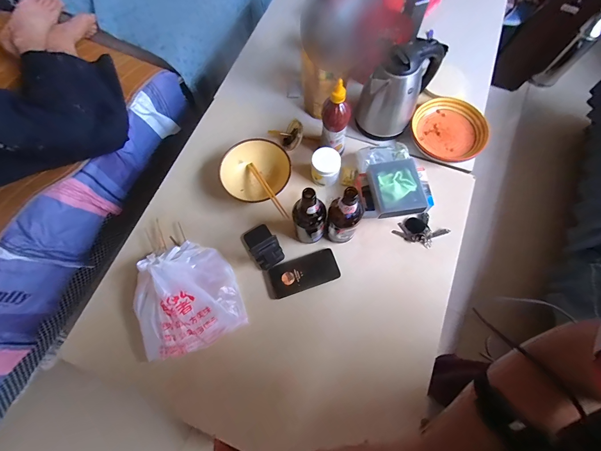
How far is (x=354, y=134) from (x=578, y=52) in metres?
1.415

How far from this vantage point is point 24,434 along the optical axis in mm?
1075

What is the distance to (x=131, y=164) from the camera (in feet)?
3.550

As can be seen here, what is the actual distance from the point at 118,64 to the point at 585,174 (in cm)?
191.6

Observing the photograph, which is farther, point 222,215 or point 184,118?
point 184,118

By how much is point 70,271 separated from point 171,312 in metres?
0.700

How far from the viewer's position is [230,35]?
1.385m

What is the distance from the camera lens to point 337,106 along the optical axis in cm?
63.6

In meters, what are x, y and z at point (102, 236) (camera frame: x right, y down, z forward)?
(-0.758, 0.041, 1.086)

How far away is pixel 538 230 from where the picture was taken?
122.4 centimetres

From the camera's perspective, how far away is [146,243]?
72.9 cm

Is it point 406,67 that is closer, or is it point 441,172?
point 406,67

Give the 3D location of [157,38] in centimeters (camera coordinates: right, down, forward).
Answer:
(-56.5, -74.3, 112.2)

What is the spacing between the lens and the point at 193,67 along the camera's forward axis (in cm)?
123.4

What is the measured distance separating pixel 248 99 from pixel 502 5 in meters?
0.968

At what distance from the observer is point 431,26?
122.1cm

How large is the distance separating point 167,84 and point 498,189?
5.328 ft

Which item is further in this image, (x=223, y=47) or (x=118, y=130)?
(x=223, y=47)

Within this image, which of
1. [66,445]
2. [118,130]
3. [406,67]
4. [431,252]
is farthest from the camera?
[66,445]

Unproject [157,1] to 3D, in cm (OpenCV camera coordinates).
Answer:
(-56.7, -88.9, 112.4)

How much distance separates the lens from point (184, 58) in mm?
1181

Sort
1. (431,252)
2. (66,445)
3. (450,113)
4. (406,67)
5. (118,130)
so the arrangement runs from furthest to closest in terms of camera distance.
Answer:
(66,445) > (118,130) > (450,113) > (431,252) > (406,67)

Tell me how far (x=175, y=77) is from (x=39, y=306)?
96.8cm
